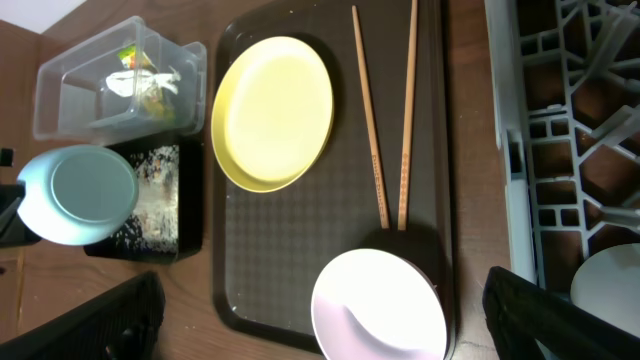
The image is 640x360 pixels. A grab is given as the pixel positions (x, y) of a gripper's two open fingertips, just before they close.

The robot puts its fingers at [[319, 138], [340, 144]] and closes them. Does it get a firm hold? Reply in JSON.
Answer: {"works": true}

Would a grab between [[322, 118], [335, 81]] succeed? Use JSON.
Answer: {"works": false, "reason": "too_narrow"}

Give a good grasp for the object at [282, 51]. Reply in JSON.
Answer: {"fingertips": [[313, 98], [345, 103]]}

